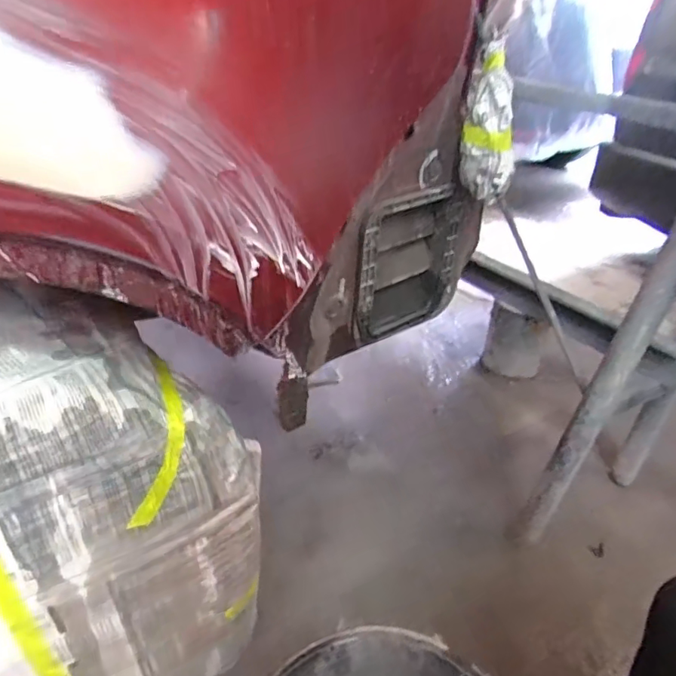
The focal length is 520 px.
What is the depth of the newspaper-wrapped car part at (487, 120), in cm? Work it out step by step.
Opposite edges: (484, 42), (487, 204)
True size ≈ 17.6 cm
Apparent size = sqrt((487 - 484)^2 + (204 - 42)^2) = 162 px
Depth = focal length * true size / apparent size = 520 * 17.6 / 162 = 56.5 cm
